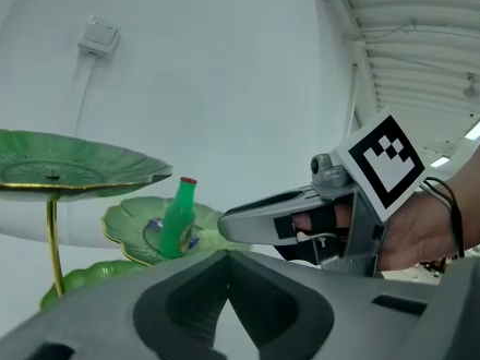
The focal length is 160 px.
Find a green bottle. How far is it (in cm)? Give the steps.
Location: (180, 216)
Edges: (165, 214), (194, 221)
Span in pixels = √((194 - 165)² + (221 - 214)²) = 30 px
True span ≈ 3.3 cm
Depth = focal length · true span / span in pixels = 160 · 3.3 / 30 = 17.6 cm
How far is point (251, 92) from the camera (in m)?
0.617
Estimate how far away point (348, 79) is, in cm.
135.0
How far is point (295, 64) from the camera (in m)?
0.746
